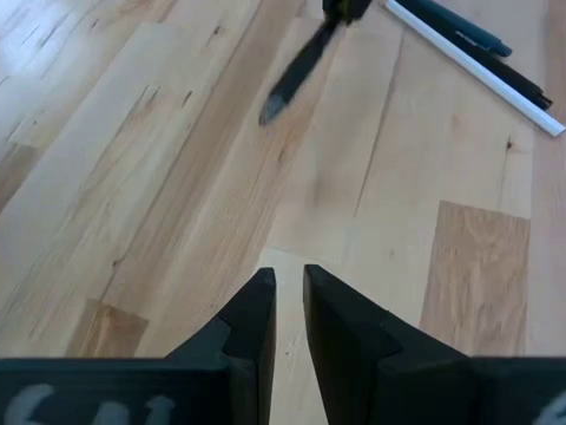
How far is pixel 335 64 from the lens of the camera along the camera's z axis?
0.286 metres

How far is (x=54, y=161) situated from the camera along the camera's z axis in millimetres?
256

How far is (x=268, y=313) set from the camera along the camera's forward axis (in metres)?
0.075

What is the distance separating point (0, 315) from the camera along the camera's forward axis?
0.662ft

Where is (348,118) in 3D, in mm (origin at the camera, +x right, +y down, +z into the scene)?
(43, -63, 260)

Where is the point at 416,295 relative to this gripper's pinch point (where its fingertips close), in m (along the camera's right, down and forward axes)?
(0.067, 0.022, 0.089)

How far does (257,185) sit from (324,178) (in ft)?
0.136

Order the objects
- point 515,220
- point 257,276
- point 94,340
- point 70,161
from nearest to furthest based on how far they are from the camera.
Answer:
point 257,276 < point 94,340 < point 515,220 < point 70,161

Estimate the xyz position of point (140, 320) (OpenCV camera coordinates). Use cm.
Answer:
(-7.6, 5.8, 19.8)

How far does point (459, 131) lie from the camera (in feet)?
0.818

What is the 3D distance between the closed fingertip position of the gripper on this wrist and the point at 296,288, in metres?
0.096

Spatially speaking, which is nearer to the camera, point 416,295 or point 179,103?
point 416,295

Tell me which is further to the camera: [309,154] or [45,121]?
[45,121]

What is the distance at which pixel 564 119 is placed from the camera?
0.819 feet

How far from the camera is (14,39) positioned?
12.99 inches

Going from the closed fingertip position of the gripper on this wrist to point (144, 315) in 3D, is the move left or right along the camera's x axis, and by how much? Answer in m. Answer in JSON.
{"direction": "left", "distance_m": 0.075}

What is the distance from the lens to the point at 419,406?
48mm

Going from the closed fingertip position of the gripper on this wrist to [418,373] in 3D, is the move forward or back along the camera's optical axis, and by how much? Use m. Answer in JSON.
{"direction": "back", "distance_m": 0.062}

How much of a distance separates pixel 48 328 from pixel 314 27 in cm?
28.4

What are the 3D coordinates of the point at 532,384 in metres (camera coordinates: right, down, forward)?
(0.023, 0.016, 0.037)

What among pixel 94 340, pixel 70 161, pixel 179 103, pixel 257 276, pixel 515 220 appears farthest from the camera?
pixel 179 103

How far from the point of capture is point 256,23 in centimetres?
31.7

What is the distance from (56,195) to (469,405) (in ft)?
0.872

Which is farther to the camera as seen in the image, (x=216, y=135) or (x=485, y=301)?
(x=216, y=135)

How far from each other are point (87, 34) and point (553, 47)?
1.201 feet

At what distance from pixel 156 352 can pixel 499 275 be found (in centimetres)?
17.9

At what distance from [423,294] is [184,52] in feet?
0.823
